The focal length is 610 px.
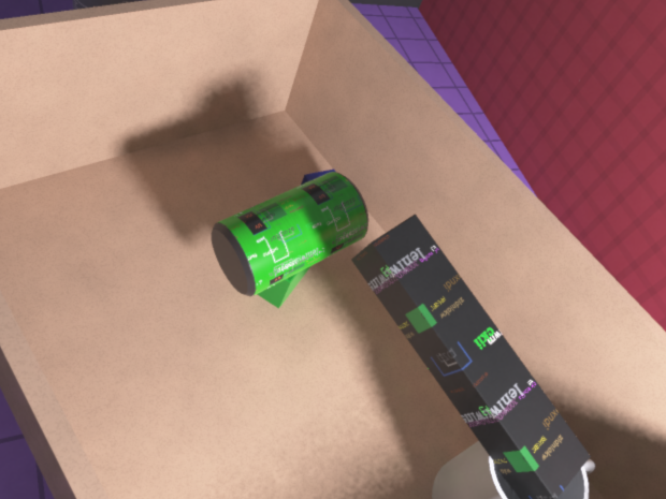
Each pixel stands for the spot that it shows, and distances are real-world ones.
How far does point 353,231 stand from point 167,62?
0.234 meters

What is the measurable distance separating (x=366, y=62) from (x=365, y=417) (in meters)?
0.335

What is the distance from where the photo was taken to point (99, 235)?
56.0cm

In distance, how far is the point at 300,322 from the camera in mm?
569

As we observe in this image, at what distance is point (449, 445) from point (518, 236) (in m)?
0.195

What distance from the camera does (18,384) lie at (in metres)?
0.309

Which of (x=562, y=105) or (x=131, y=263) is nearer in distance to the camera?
(x=131, y=263)

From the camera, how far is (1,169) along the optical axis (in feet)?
1.773

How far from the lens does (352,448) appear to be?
513 millimetres

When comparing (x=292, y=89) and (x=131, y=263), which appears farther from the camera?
(x=292, y=89)

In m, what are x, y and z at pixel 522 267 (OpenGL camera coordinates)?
(0.167, -0.016, -0.533)

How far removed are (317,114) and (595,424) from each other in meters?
0.422

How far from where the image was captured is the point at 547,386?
56.1cm

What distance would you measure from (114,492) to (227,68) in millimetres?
400

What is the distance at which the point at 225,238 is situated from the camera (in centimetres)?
47.5

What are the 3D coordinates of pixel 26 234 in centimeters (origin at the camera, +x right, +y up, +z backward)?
(-26.9, 1.3, -53.9)

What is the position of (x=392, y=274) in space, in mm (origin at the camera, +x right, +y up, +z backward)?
(41, -17, -419)

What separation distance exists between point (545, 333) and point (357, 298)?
17.8 cm

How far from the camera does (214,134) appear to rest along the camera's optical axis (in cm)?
67.4

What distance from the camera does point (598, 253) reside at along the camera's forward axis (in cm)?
71.0
